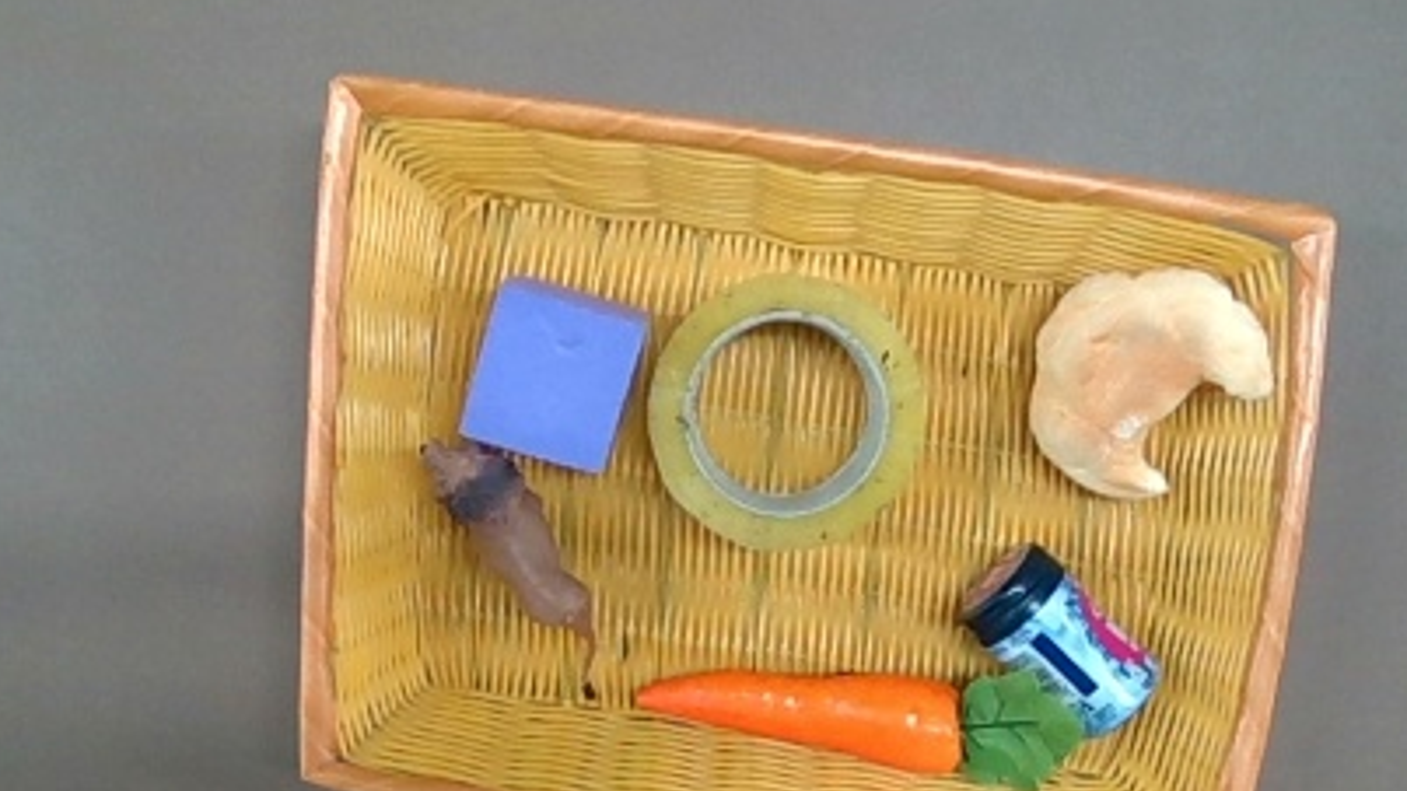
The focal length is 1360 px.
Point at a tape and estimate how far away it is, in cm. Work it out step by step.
Pixel: (862, 484)
Endpoints: (689, 509), (882, 316)
Apparent size = √((882 - 689)² + (509 - 316)²) = 273 px
Real size ≈ 11.1 cm
Depth = focal length × real size / apparent size = 1360 × 11.1 / 273 = 55.3 cm
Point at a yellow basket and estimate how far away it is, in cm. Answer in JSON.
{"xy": [442, 701], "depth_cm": 59.9}
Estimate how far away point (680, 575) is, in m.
0.603
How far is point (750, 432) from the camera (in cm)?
59.3
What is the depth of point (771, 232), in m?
0.569
